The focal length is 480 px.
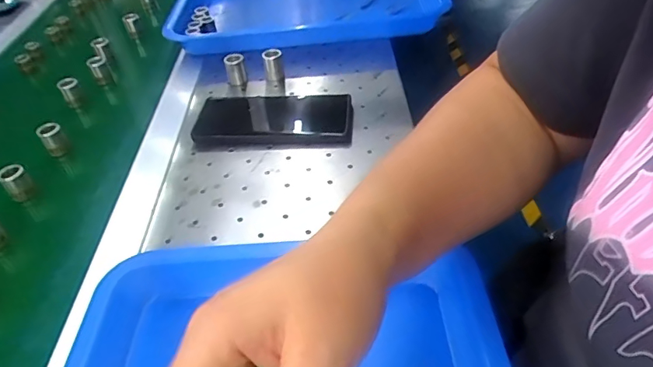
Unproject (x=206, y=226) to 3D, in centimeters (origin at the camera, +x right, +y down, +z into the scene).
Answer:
(-10.3, 3.7, 40.6)

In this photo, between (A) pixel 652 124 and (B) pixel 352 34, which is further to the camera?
(B) pixel 352 34

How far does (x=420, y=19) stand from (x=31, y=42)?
58.3 cm

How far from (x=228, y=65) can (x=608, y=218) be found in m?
0.455

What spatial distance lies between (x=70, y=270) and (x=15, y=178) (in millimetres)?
137

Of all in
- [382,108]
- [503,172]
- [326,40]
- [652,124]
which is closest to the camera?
[652,124]

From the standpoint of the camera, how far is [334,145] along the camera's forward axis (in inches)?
18.65

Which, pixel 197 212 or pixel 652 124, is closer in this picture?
pixel 652 124

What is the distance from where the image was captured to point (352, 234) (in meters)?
0.201

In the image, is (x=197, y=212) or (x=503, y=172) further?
(x=197, y=212)

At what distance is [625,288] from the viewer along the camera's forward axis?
0.208 meters

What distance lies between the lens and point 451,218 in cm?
25.9

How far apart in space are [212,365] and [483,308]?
0.188 meters

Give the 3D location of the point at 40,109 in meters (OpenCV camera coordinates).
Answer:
(-0.393, -0.102, 0.650)

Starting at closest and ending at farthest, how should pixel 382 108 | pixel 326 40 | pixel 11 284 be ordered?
pixel 11 284 < pixel 382 108 < pixel 326 40

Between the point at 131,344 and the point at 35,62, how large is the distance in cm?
57.5

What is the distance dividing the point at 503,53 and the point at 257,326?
244 mm

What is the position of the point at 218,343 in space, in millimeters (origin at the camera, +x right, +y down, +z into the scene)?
(-36, 54, 160)

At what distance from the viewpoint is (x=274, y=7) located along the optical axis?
76.5cm

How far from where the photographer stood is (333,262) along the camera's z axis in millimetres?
186

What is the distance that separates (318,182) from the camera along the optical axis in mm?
437

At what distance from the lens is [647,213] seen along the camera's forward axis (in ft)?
0.650

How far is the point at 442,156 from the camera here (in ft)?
0.897
